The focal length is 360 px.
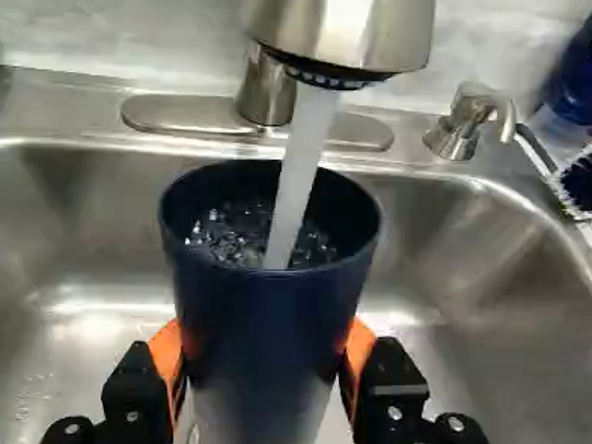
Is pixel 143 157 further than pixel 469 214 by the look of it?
No

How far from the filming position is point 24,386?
1.053 ft

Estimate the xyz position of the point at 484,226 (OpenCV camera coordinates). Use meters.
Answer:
(0.187, 0.007, 0.385)

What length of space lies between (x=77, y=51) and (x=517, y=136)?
1.573ft

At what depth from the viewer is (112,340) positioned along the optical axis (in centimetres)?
38.0

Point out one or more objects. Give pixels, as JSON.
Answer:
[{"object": "dark blue cup", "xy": [253, 334]}]

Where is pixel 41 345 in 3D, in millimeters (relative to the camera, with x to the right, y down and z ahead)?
(-272, 132, 348)

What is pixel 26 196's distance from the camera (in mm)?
308

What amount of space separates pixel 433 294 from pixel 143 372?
410 mm

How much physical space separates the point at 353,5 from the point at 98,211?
13.09 inches

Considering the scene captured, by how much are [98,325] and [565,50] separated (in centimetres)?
59.5

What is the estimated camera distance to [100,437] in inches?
4.27

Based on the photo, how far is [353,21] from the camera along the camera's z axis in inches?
3.45

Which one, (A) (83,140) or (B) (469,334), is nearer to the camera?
(A) (83,140)

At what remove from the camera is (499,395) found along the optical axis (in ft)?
1.248

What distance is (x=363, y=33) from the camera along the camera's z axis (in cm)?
8.8

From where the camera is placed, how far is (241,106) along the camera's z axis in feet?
1.097

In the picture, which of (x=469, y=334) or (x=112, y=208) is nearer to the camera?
(x=112, y=208)
